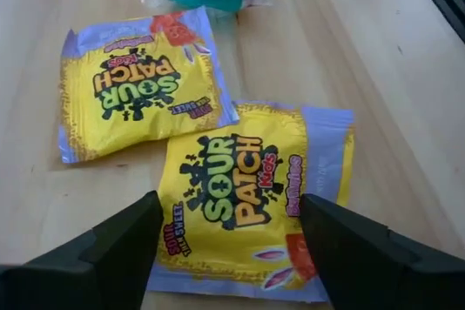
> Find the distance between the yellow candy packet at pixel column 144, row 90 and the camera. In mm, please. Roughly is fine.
about 122 mm
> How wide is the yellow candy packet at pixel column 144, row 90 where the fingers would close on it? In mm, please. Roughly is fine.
about 72 mm
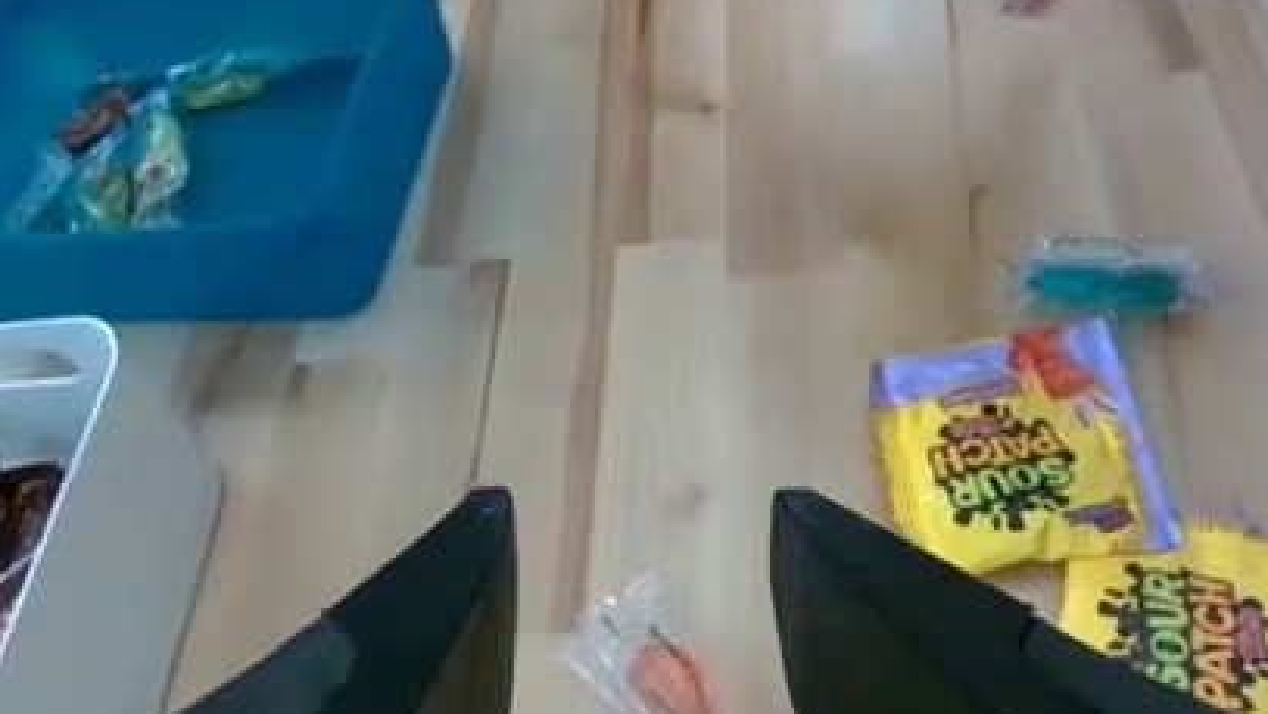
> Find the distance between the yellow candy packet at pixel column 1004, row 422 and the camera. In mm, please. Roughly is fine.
about 305 mm
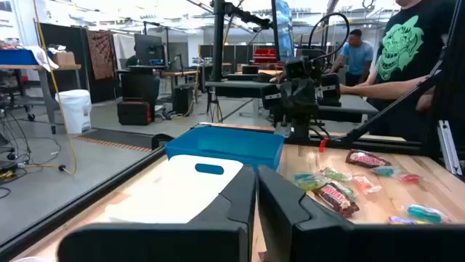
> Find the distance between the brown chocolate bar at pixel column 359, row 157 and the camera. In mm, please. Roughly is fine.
about 599 mm
